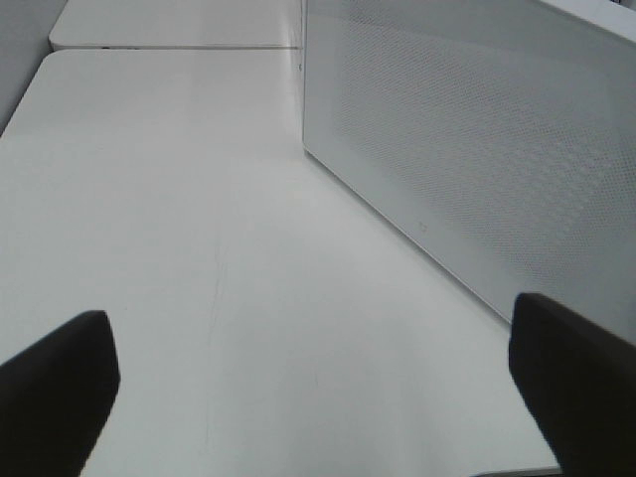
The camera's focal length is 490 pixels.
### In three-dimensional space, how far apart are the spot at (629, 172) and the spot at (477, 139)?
~10.0 cm

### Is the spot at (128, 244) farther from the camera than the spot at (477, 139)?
yes

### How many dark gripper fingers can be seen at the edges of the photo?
Two dark gripper fingers can be seen.

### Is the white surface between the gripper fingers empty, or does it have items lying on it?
The white surface is empty.

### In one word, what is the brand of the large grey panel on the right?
Unknown

